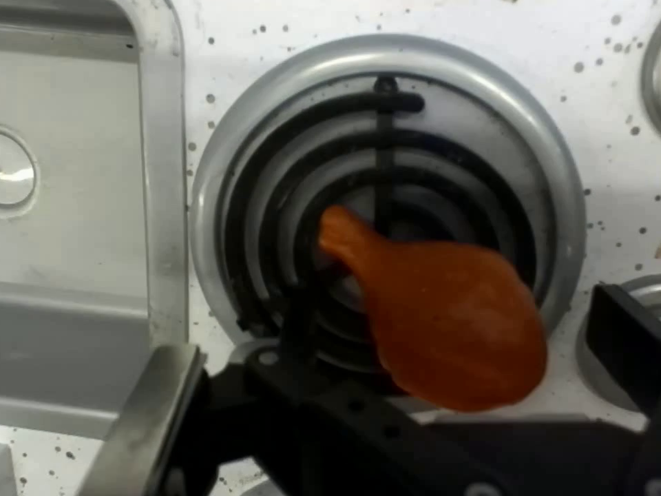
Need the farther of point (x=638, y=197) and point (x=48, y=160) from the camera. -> point (x=48, y=160)
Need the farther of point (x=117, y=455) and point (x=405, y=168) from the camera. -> point (x=405, y=168)
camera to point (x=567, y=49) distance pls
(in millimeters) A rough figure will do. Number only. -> 137
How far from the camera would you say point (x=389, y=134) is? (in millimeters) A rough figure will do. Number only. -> 148
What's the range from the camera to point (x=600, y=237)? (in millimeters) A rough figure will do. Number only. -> 148
